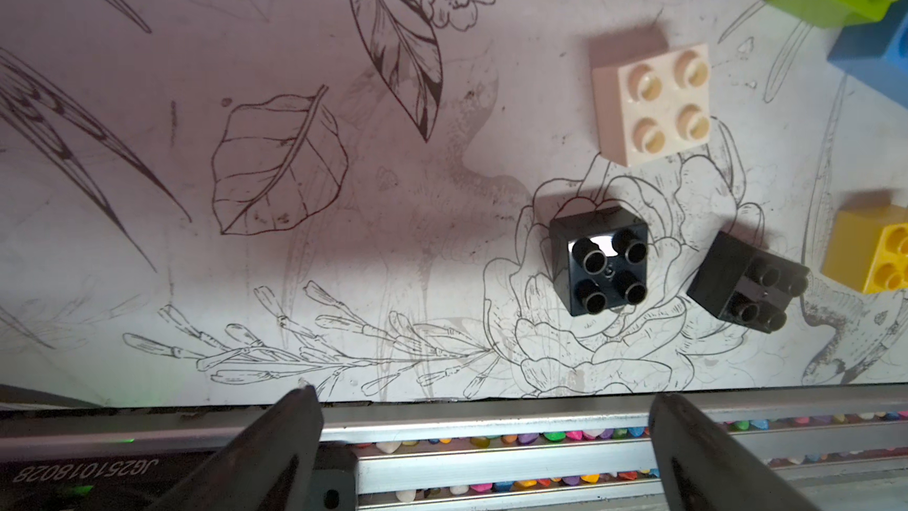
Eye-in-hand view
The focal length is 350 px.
fingertip plane to the yellow brick at (887, 240):
3 inches
the yellow brick at (887, 240) in-plane gripper correction:
Right: 7 inches, up: 0 inches
